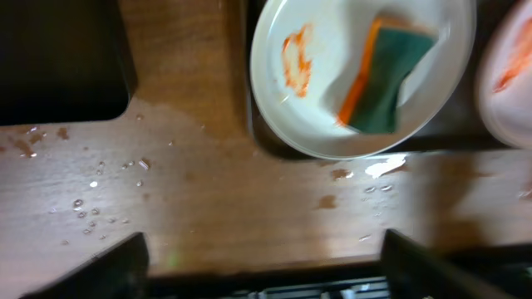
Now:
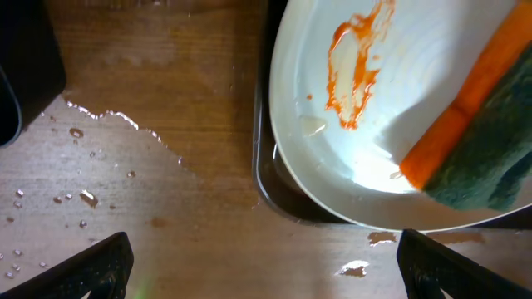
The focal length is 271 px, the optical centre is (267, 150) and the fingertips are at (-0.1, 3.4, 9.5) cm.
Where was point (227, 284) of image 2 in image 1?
[239, 224]
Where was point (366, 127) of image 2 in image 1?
[311, 95]
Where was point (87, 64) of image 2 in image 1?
[149, 74]
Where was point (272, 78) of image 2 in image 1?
[251, 70]
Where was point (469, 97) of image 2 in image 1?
[363, 70]
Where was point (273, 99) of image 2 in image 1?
[254, 83]
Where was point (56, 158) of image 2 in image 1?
[126, 136]
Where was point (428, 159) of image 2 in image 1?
[348, 107]
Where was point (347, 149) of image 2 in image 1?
[303, 109]
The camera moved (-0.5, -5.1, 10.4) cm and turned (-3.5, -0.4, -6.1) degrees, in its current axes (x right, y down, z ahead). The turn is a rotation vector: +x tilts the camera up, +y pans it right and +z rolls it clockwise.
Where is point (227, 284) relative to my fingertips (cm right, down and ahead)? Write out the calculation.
In image 1: (239, 224)
Lens distortion: small
Corrected for the turn = (239, 224) rotated by (3.5, 0.4, 6.1) degrees = (235, 203)
Shift in y = 203 − 284 = -81 px
Pixels from centre = 203 − 150 = 53 px
Depth = (focal length × move down − pixels from centre × move ahead) ÷ shift = (271 × (-5.1) − 53 × 10.4) ÷ (-81) = (-1382.1 − 551.2) ÷ (-81) = -1933.3 ÷ (-81) = 23.9 cm
Right of the camera = (x − centre x) × depth ÷ focal length = (227 − 267) × 23.9 ÷ 271 = -3.5 cm
Down from the camera = (y − centre y) × depth ÷ focal length = (284 − 150) × 23.9 ÷ 271 = 11.8 cm
Offset = (right, down, depth) − fingertips = (-3.5, 11.8, 23.9) − (-0.1, 3.4, 9.5) = (-3.4, 8.4, 14.4) cm
Between the fingers? no
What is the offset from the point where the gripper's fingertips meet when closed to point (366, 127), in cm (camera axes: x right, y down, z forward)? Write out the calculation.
In image 1: (311, 95)
Lens distortion: small
Corrected for the turn = (311, 95) rotated by (3.5, 0.4, 6.1) degrees = (320, 83)
Shift in x = 320 − 366 = -46 px
Pixels from centre = 320 − 267 = 53 px
Depth = (focal length × move right − pixels from centre × move ahead) ÷ shift = (271 × (-0.5) − 53 × 10.4) ÷ (-46) = (-135.5 − 551.2) ÷ (-46) = -686.7 ÷ (-46) = 14.9 cm
Right of the camera = (x − centre x) × depth ÷ focal length = (366 − 267) × 14.9 ÷ 271 = 5.4 cm
Down from the camera = (y − centre y) × depth ÷ focal length = (127 − 150) × 14.9 ÷ 271 = -1.3 cm
Offset = (right, down, depth) − fingertips = (5.4, -1.3, 14.9) − (-0.1, 3.4, 9.5) = (5.5, -4.7, 5.4) cm
Between the fingers? no
